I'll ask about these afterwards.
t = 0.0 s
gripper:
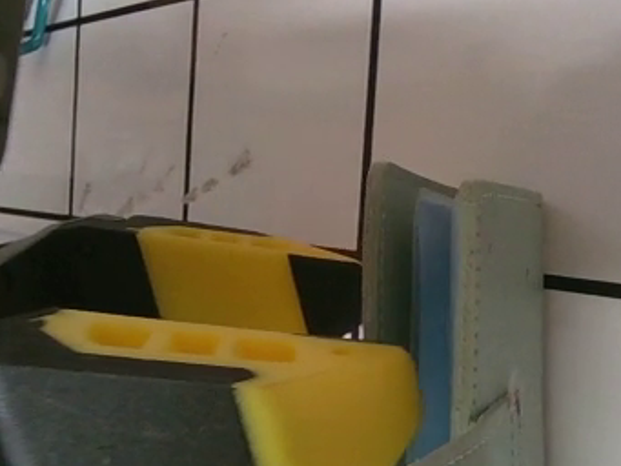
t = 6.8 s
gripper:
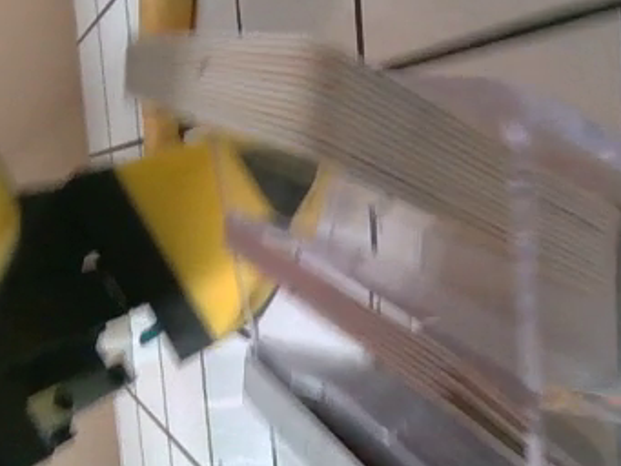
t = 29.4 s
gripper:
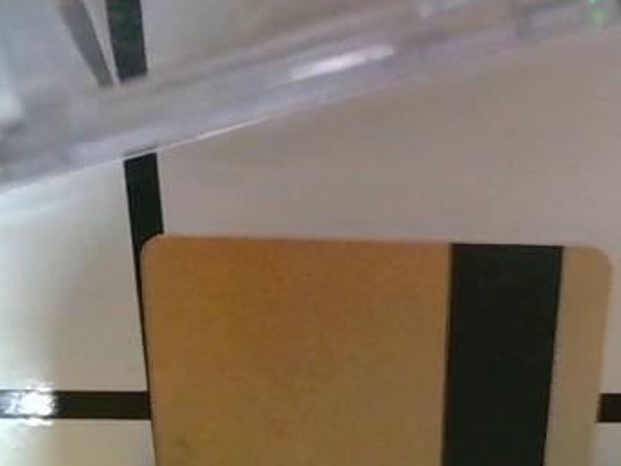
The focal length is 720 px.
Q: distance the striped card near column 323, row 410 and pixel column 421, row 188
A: 0.029 meters
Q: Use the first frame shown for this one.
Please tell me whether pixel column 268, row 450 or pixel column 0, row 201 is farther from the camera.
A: Pixel column 0, row 201
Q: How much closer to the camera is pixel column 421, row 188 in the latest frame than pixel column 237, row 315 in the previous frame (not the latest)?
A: 0.125 meters
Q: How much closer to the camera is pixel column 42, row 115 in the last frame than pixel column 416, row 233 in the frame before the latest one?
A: 0.120 meters
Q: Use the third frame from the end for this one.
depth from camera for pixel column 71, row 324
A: 0.122 meters
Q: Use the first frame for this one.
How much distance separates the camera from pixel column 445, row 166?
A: 0.216 meters
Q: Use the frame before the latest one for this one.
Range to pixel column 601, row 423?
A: 0.141 meters
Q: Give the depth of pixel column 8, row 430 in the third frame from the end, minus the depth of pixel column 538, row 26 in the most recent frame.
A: 0.038 meters
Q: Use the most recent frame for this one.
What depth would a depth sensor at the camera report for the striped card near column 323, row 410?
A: 0.083 meters
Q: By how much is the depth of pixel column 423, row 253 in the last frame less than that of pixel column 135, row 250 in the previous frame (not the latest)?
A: 0.129 meters
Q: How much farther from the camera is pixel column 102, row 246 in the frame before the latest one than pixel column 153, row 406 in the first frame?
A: 0.106 meters
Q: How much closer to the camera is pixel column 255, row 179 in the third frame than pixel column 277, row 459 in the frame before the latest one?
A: 0.242 meters
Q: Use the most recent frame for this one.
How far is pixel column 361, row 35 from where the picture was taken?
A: 0.071 meters
